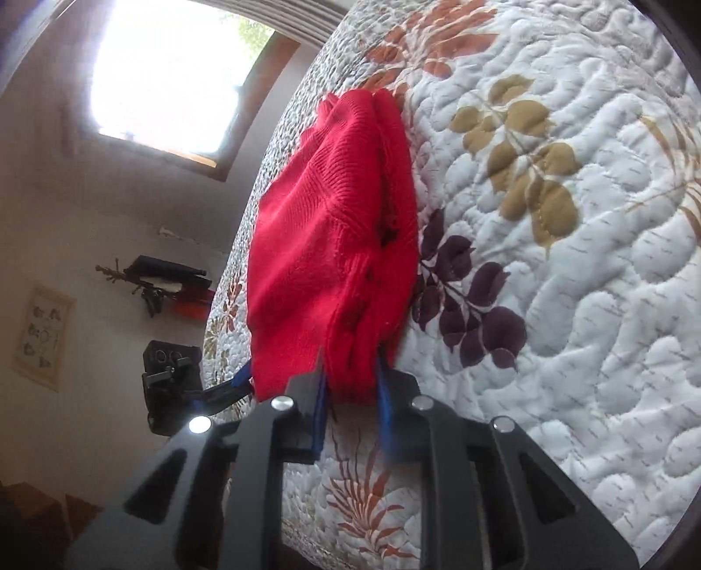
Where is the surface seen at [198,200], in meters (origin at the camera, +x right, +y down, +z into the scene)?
(-1.498, -0.849, 2.213)

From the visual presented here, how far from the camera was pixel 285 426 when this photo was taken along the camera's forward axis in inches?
2.85

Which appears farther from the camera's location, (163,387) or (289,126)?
(289,126)

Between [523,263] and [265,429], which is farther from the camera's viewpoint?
[523,263]

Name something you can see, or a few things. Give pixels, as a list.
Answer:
- sweater [332,246]

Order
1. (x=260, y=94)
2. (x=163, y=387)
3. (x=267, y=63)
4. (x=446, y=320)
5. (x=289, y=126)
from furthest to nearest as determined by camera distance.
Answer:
(x=260, y=94) > (x=267, y=63) > (x=289, y=126) > (x=163, y=387) > (x=446, y=320)

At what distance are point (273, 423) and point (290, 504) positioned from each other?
0.29 meters

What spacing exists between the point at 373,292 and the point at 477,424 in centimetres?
8.4

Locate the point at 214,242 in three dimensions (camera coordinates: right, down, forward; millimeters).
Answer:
(-1547, -503, 2716)

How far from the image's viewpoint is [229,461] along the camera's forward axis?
61 millimetres

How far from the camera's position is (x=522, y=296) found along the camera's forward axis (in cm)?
8.7

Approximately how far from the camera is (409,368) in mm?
134

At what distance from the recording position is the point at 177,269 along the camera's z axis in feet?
6.21

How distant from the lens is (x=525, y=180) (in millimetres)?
90

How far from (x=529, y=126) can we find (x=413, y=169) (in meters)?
0.08

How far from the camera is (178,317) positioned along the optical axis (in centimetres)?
216.0

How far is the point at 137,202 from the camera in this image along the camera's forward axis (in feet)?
6.53

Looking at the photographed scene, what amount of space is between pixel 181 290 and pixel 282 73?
6.284ft
